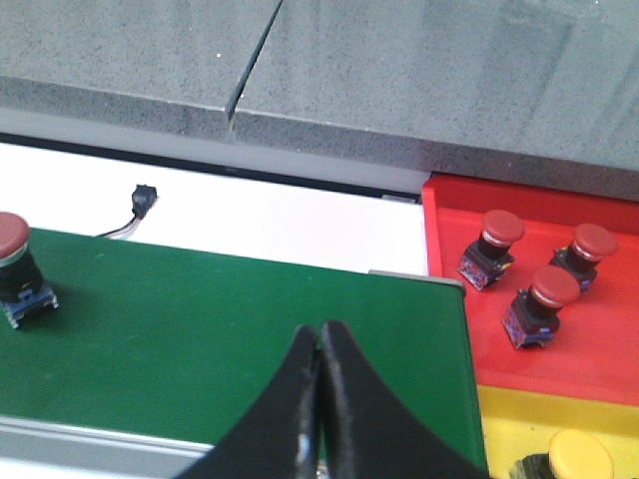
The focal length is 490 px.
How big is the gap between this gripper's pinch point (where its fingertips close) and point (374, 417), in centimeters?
4.3

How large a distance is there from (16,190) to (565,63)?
2.238ft

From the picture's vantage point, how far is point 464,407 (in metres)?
0.324

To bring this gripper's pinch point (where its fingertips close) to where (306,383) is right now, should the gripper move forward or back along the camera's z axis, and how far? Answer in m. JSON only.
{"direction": "back", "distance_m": 0.032}

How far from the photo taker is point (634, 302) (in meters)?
0.486

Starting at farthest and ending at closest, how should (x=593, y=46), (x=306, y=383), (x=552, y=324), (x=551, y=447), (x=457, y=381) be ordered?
(x=593, y=46) → (x=552, y=324) → (x=457, y=381) → (x=551, y=447) → (x=306, y=383)

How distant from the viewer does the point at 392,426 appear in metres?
0.071

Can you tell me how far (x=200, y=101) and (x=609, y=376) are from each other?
45.4 cm

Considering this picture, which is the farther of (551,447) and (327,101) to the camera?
(327,101)

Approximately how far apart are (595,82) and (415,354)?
1.569 ft

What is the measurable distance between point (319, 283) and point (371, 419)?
1.010ft

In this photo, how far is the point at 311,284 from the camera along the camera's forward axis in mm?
379

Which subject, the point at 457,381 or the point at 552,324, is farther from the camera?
the point at 552,324

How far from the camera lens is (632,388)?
41.8cm

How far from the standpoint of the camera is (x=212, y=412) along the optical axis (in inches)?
11.94

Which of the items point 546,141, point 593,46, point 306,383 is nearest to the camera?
point 306,383

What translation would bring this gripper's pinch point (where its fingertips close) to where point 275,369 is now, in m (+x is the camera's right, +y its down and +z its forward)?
(-0.031, 0.062, 0.211)

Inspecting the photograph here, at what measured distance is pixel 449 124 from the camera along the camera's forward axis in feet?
1.695

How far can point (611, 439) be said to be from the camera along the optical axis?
385mm

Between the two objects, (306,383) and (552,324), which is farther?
(552,324)

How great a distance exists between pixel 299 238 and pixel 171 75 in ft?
0.732

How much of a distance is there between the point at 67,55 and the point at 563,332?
57.7cm

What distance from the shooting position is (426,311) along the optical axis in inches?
14.67

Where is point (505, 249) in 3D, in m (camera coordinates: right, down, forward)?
(0.170, 0.020, 0.444)

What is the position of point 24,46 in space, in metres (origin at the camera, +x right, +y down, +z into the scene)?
(-0.320, -0.200, 0.544)

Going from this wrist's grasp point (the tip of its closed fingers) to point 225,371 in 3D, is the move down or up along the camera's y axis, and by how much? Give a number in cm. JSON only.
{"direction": "down", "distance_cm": 6.2}

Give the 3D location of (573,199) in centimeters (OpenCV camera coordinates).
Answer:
(27.6, -3.1, 53.1)
